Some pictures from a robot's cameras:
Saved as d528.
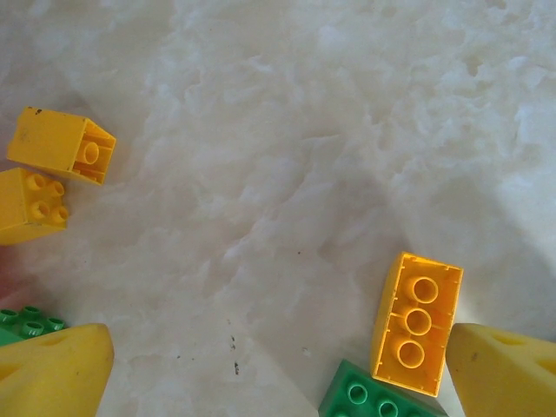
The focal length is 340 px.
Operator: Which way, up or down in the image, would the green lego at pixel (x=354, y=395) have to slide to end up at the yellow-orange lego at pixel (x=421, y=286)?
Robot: Up.
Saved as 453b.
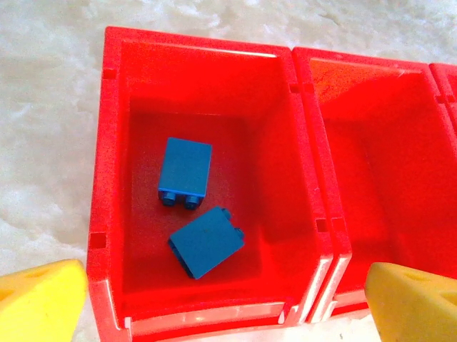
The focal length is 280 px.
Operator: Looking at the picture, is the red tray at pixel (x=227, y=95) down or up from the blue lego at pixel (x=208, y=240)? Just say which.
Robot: Up.
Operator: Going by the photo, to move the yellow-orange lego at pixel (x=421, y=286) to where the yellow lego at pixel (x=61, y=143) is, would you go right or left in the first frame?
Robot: Left.
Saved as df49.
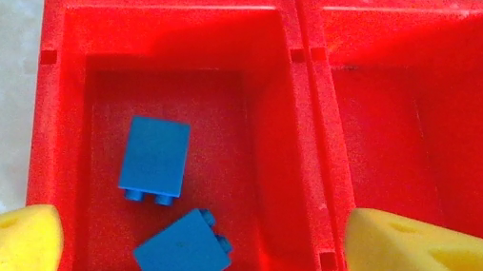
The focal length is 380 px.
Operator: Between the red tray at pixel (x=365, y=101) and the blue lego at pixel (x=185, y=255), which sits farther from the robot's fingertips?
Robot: The red tray.
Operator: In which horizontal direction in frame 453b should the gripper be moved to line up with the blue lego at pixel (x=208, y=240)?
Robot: Left.
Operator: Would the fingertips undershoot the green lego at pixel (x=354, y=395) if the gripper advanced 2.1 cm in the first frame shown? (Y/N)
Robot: Y.
